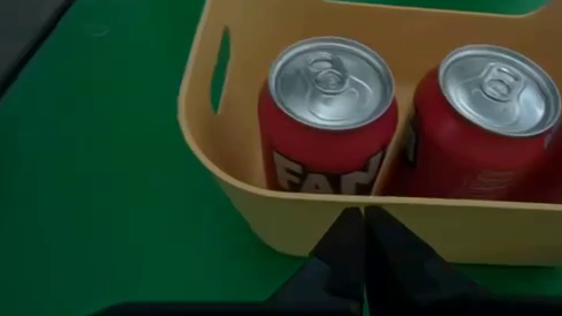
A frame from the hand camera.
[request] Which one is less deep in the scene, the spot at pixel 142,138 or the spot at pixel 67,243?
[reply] The spot at pixel 67,243
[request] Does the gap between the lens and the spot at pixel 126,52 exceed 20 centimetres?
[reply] Yes
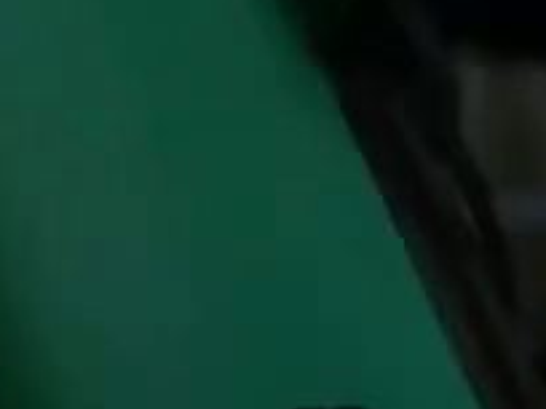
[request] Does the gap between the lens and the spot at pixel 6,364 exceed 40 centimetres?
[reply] No
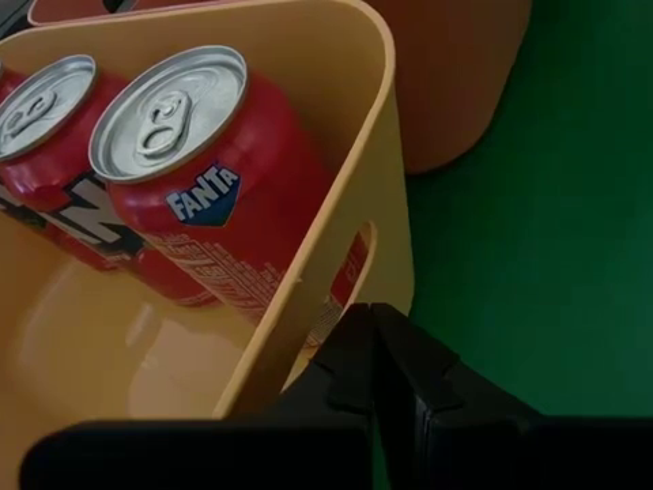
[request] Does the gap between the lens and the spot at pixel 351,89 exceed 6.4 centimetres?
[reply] Yes
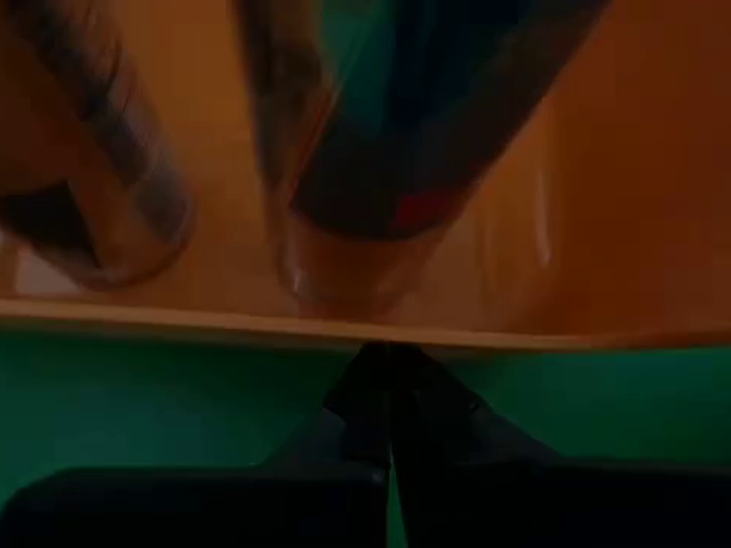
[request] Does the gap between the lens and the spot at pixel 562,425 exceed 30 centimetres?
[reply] No
